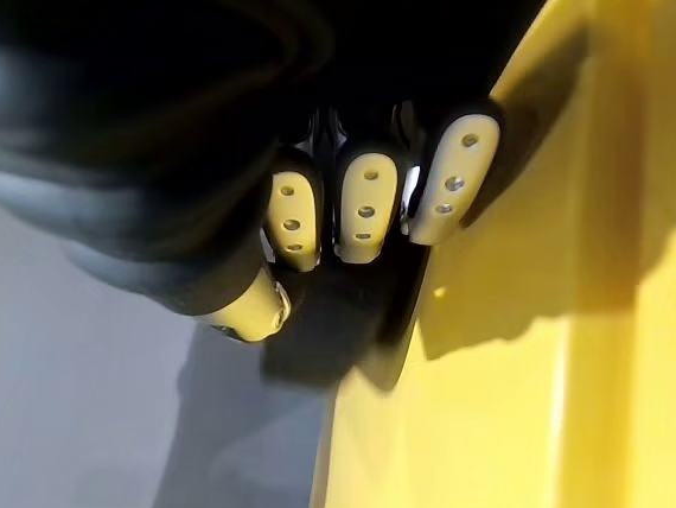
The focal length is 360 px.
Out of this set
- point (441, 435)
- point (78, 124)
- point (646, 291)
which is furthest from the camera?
point (441, 435)

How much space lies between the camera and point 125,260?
64mm

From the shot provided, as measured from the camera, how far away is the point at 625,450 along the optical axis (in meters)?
0.072

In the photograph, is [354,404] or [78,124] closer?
[78,124]

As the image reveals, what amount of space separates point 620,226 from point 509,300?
0.091 ft

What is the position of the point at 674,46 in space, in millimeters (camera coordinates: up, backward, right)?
(42, -76, 68)

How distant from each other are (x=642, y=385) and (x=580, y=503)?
2.9 centimetres

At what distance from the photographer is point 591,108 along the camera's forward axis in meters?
0.082

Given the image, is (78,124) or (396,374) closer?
(78,124)

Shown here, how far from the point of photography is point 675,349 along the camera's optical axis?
0.232 feet

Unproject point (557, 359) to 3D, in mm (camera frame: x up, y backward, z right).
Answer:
(-22, -75, 46)

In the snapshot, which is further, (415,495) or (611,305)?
(415,495)

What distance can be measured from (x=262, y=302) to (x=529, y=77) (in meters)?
0.094

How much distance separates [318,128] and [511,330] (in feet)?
0.223

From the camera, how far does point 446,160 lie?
0.092m

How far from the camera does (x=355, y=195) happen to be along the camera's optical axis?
97 mm

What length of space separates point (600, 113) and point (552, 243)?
0.096 ft

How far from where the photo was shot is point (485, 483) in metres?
0.087

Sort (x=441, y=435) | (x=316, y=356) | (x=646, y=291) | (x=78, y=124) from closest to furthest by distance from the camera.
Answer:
1. (x=78, y=124)
2. (x=646, y=291)
3. (x=441, y=435)
4. (x=316, y=356)

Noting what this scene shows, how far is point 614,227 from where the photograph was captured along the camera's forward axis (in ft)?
0.249

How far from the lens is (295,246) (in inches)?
4.16

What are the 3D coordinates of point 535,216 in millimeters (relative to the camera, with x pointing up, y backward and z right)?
(9, -91, 49)

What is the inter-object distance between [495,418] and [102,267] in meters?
0.093
